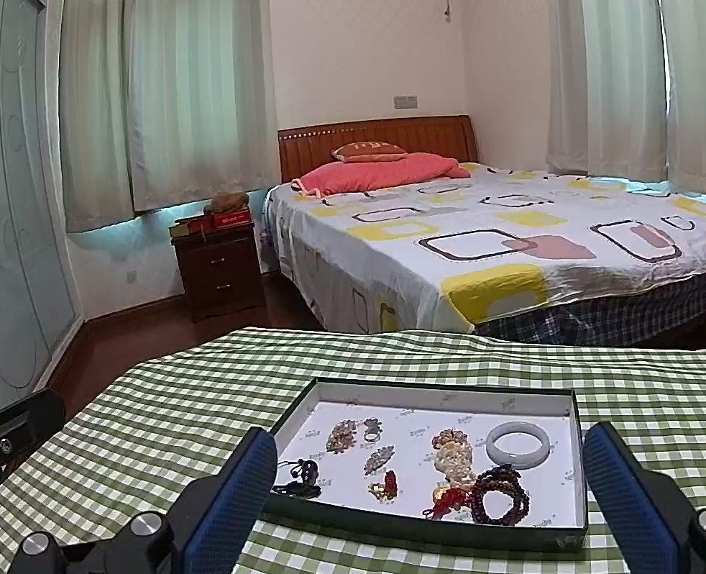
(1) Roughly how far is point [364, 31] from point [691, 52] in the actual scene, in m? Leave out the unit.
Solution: 2.047
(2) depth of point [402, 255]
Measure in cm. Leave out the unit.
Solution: 93.5
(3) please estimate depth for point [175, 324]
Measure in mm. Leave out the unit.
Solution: 2388
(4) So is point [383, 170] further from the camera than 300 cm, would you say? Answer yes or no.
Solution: No.
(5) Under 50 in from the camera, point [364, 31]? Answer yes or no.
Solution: No.
